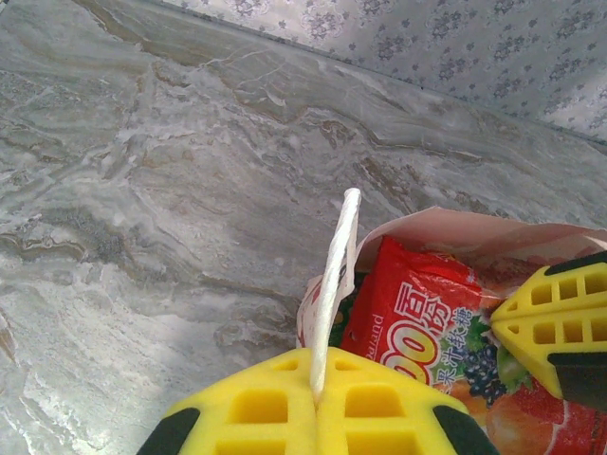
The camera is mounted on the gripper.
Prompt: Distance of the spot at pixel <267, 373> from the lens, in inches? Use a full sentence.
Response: Along the camera's viewing axis, the spot at pixel <267, 373> is 3.0 inches out.

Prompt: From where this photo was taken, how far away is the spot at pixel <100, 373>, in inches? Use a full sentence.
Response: The photo places the spot at pixel <100, 373> at a depth of 13.0 inches.

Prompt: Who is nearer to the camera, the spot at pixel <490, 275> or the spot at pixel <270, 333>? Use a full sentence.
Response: Depth-wise, of the spot at pixel <490, 275> and the spot at pixel <270, 333>, the nearer is the spot at pixel <490, 275>.

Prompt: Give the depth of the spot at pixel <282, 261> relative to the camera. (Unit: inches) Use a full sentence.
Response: The distance between the lens and the spot at pixel <282, 261> is 16.9 inches.

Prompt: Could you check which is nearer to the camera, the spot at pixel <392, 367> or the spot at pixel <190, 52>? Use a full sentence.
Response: The spot at pixel <392, 367> and the spot at pixel <190, 52> differ in depth, and the closer of them is the spot at pixel <392, 367>.

